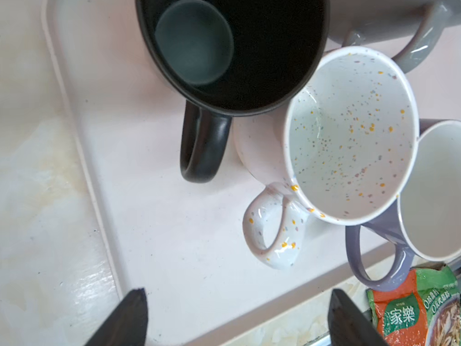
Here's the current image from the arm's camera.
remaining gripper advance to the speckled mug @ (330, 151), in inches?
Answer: 5.8 inches
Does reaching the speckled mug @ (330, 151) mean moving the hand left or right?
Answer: right
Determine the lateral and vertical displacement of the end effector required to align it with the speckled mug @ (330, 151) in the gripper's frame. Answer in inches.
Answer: 3.0 inches to the right, then 1.5 inches down
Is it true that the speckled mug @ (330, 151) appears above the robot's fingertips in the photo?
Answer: yes
